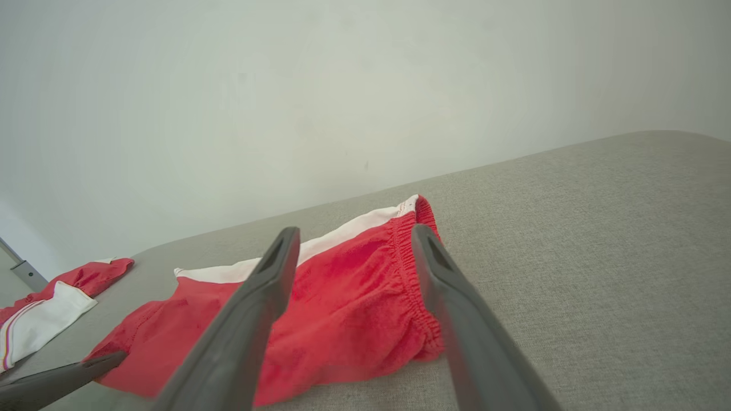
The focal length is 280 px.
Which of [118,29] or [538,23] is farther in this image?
[118,29]

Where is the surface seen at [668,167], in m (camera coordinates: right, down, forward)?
(0.325, -0.065, 0.281)

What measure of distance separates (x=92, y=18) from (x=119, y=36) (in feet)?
0.224

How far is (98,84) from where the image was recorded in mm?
605

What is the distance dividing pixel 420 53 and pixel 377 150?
0.196 meters

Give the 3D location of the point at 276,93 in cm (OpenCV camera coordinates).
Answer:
(-18.5, -27.7, 57.0)

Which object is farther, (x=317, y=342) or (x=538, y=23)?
(x=538, y=23)

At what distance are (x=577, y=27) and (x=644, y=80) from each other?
16.4 cm

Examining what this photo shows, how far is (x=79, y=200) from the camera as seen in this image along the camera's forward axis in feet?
2.538

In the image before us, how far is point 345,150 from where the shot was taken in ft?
1.996

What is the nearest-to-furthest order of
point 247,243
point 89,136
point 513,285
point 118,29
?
point 513,285 < point 247,243 < point 118,29 < point 89,136

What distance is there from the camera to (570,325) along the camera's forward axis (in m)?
0.174

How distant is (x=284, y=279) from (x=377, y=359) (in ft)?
0.368

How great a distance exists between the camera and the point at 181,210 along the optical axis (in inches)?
29.16

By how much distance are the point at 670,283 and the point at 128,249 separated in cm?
115.5

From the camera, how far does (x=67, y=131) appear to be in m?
0.671

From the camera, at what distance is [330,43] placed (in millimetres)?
516

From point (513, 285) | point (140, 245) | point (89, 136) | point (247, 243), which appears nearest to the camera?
point (513, 285)

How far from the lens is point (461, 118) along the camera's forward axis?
54.8 centimetres

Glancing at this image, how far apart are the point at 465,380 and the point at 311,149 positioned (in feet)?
2.000

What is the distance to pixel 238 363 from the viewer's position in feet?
0.203

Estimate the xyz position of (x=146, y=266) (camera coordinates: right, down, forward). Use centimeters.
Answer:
(-39.5, 6.9, 48.8)

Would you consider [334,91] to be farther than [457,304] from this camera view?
Yes
